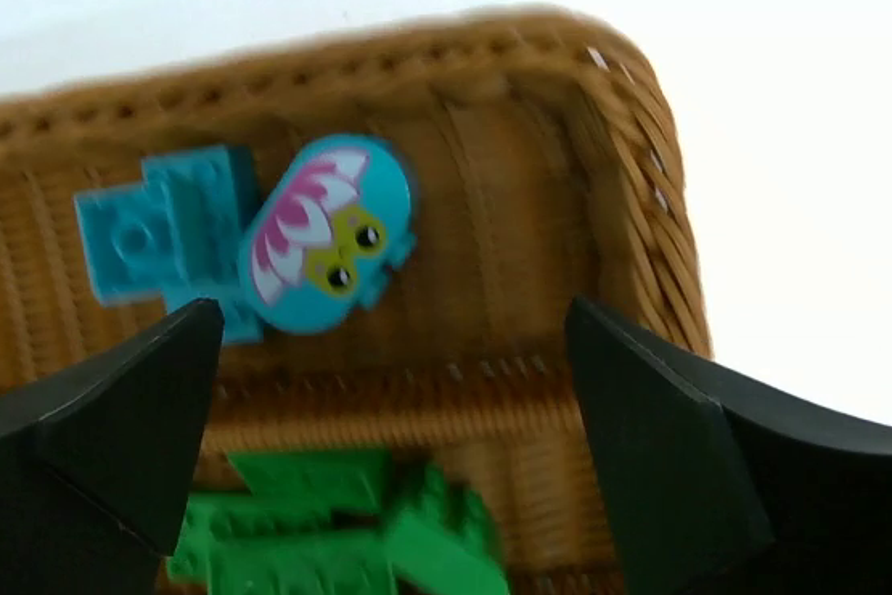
From the wrist camera, does the wicker tray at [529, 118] show up left or right of the gripper?
A. left
B. right

B

Along the gripper's pointing direction, would the wicker tray lie beyond a 13 cm advance?
A. No
B. Yes

A

